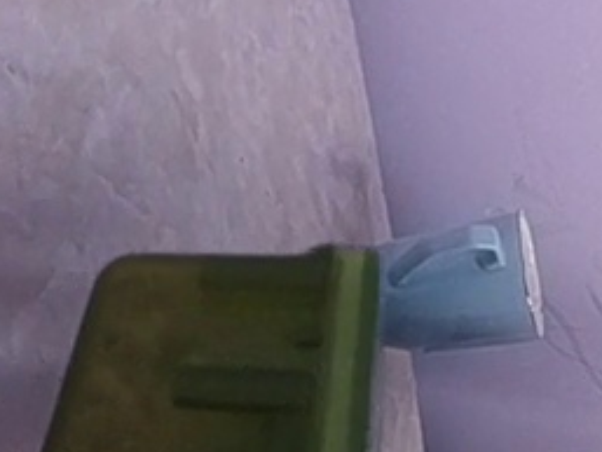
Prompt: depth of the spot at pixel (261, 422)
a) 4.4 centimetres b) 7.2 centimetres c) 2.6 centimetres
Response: b

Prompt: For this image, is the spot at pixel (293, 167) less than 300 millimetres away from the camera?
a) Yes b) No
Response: b

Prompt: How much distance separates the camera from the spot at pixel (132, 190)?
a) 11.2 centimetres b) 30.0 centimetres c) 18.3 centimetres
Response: b

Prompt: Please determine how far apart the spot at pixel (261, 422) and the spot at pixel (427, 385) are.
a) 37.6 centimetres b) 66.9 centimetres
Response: b

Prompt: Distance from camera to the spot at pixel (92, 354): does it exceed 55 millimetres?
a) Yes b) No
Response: a

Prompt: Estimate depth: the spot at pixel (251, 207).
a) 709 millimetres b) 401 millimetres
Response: b

